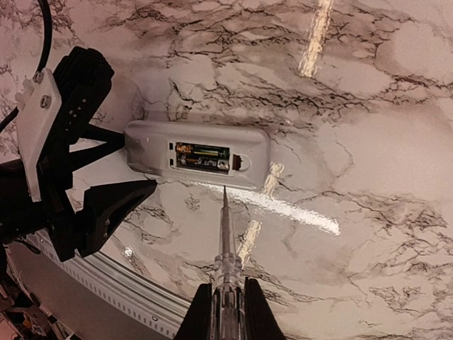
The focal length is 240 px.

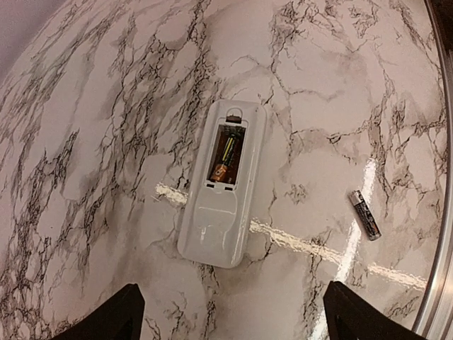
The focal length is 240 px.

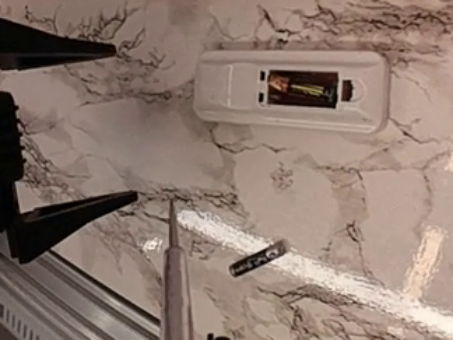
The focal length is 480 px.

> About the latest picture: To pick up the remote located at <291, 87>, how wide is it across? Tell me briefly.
About 46 mm across.
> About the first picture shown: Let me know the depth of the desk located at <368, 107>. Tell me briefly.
Depth: 157 mm.
